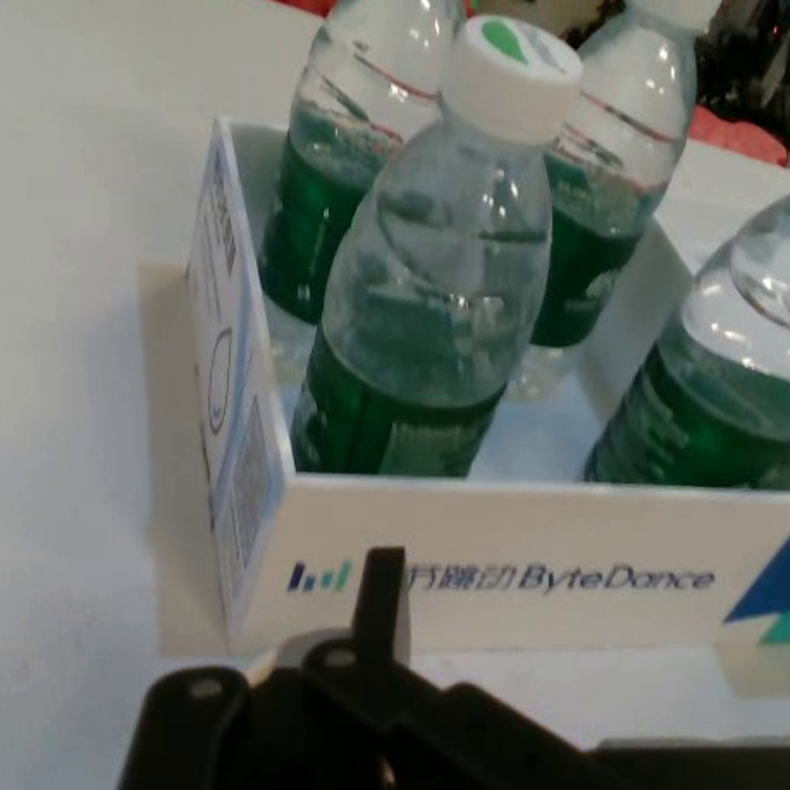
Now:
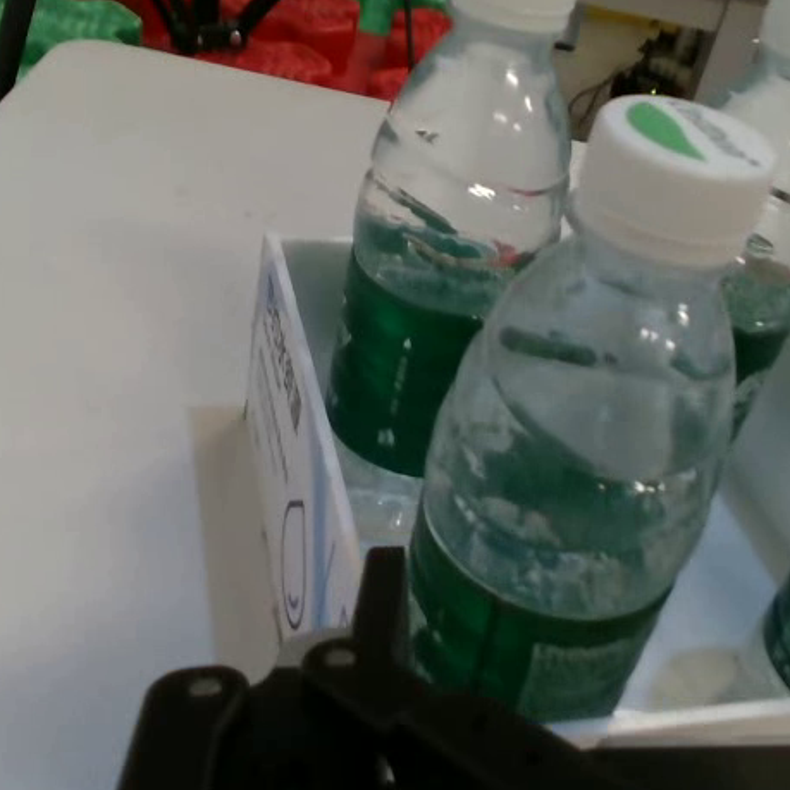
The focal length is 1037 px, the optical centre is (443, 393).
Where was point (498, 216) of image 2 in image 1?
[407, 113]
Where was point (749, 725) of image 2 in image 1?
[545, 499]
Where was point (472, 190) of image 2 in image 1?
[387, 90]
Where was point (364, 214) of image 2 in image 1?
[299, 103]
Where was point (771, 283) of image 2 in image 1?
[622, 194]
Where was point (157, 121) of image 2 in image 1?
[124, 16]
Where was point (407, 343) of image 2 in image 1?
[325, 212]
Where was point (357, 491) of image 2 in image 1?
[276, 339]
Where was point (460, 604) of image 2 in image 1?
[342, 392]
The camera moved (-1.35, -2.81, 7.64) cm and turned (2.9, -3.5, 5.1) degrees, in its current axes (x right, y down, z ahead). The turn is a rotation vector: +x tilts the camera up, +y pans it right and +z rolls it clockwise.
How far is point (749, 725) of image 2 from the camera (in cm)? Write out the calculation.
Match in image 1: (545, 499)
Lens distortion: small
With the camera's turn undone = (545, 499) rotated by (-2.9, 3.5, -5.1) degrees = (622, 541)
Disparity in y = 541 − 725 = -184 px
Pixels from centre = 541 − 393 = 148 px
Depth = (focal length × move down − pixels from centre × move ahead) ÷ disparity = (1037 × (-2.81) − 148 × 7.64) ÷ (-184) = (-2913.97 − 1130.72) ÷ (-184) = -4044.69 ÷ (-184) = 22.0 cm
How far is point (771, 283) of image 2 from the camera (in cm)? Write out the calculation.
Match in image 1: (622, 194)
Lens distortion: small
With the camera's turn undone = (622, 194) rotated by (-2.9, 3.5, -5.1) degrees = (670, 228)
Disparity in x = 670 − 771 = -101 px
Pixels from centre = 670 − 443 = 227 px
Depth = (focal length × move right − pixels from centre × move ahead) ÷ disparity = (1037 × (-1.35) − 227 × 7.64) ÷ (-101) = (-1399.95 − 1734.28) ÷ (-101) = -3134.23 ÷ (-101) = 31.0 cm
